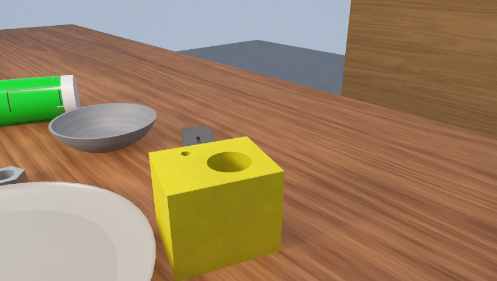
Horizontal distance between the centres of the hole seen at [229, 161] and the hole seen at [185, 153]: 35 mm
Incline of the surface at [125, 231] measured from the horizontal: 22 degrees
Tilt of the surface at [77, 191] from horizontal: 33 degrees
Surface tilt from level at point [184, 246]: 90 degrees
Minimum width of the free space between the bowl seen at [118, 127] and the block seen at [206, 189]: 133 mm
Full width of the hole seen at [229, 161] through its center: 32 mm
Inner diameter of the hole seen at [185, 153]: 7 mm
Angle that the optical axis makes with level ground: 24 degrees
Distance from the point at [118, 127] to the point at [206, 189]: 295 mm
